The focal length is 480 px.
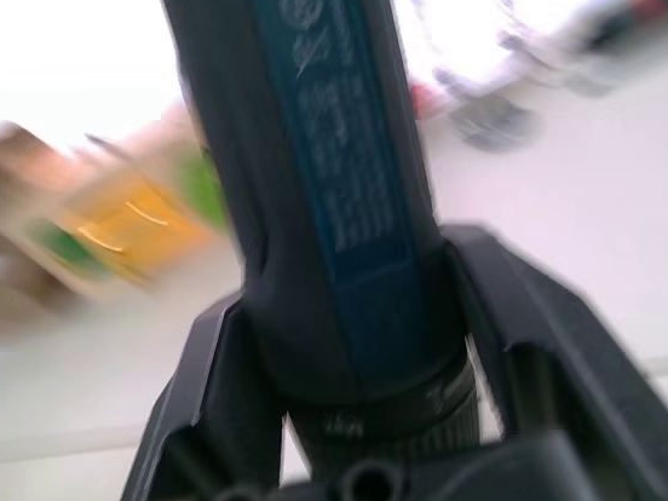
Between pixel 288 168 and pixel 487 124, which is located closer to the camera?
pixel 288 168

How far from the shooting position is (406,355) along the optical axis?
0.07 meters

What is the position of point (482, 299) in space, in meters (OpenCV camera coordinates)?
(0.020, 0.007, 0.066)

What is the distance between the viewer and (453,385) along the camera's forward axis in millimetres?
80

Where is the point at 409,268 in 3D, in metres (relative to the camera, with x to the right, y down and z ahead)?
(0.011, 0.003, 0.072)

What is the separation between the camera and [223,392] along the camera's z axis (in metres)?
0.07

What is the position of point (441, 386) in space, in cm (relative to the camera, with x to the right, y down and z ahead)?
(1.7, 2.2, 7.8)

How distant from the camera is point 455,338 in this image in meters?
0.08

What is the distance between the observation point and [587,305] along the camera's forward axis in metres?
0.07

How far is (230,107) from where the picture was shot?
63 mm

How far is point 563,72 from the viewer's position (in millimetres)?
439

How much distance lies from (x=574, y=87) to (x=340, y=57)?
1.403 feet

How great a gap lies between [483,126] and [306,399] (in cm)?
37.9

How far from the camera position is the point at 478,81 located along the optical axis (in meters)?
0.40

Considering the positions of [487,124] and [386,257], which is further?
[487,124]

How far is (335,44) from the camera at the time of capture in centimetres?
6.2

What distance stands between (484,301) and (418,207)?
0.02m

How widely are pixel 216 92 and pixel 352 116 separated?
0.061ft

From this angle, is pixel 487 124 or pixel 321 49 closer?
pixel 321 49

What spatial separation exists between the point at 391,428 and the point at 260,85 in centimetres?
5.5

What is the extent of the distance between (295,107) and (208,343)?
37mm
